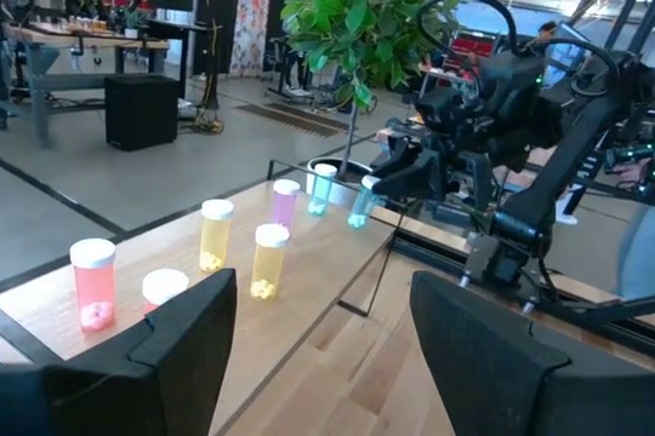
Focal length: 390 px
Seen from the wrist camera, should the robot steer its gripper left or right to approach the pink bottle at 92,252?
left
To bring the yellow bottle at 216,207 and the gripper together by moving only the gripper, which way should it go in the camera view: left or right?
left
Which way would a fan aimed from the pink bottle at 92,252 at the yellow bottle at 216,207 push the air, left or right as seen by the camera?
right
